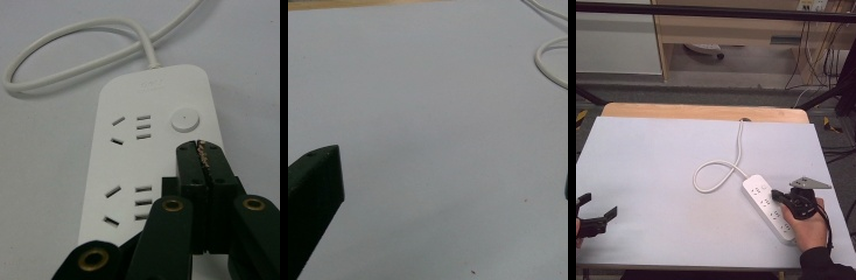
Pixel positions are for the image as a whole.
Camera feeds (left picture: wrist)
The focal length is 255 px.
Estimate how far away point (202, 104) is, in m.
0.137
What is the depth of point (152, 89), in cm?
14.9
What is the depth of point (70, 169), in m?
0.165
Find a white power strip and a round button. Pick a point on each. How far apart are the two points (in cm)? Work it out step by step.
White power strip: pixel (150, 134), depth ≈ 13.1 cm
Round button: pixel (185, 119), depth ≈ 13.0 cm
Offset in the image plane ≈ 2.0 cm
Depth offset = 13.1 - 13.0 = 0.1 cm
Total distance = sqrt(offset in the image plane^2 + depth offset^2) = sqrt(2.0^2 + 0.1^2) = 2.0 cm
